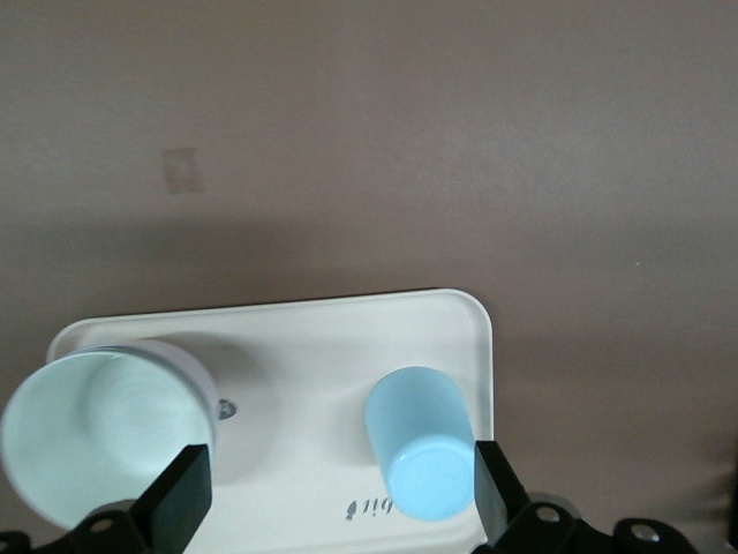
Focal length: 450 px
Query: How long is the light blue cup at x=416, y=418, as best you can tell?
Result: Somewhere around 0.099 meters.
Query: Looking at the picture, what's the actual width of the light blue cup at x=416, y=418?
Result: That'd be about 0.060 meters.
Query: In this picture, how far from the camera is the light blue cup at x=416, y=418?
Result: 0.271 meters, roughly.
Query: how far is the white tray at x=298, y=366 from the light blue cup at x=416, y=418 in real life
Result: Best guess: 0.098 meters.
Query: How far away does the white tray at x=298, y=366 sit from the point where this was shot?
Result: Maybe 0.322 meters.
